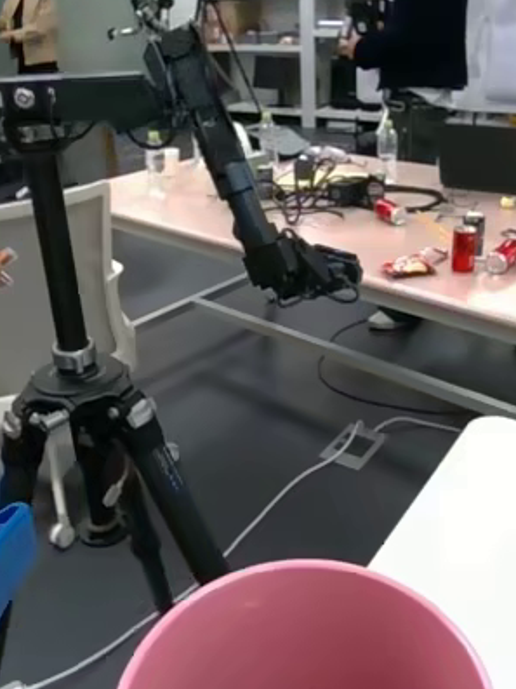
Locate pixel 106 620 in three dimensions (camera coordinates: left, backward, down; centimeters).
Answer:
(35.7, -165.4, 65.3)

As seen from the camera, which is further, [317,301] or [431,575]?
[317,301]

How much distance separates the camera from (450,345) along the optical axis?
2772 mm

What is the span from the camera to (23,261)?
1.684m

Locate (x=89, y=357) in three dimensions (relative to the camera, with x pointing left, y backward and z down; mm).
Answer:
(179, -739, 13)

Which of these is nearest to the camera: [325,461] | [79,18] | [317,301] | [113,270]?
[113,270]

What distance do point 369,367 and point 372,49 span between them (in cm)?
133.3

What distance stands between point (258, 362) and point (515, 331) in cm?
149.1

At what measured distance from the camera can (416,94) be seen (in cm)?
272.0

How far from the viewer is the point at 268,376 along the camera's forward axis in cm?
261.0

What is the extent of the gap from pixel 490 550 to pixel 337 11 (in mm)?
6895

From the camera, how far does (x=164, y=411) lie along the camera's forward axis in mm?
2457

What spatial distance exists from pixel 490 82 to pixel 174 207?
434.4 cm

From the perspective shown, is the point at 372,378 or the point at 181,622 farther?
the point at 372,378

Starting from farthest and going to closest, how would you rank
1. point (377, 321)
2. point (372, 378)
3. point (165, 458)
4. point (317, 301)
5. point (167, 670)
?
point (317, 301) > point (377, 321) > point (372, 378) > point (165, 458) > point (167, 670)

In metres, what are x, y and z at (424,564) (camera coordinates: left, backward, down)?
(-0.159, -0.644, 0.209)

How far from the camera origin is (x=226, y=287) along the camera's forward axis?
3203mm

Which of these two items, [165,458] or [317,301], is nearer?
[165,458]

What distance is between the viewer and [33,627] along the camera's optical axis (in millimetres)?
1657

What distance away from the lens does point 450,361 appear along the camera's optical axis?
104.47 inches

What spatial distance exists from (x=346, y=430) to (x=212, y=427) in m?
0.454

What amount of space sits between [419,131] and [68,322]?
2236 millimetres

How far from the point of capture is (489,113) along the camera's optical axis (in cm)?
576.7
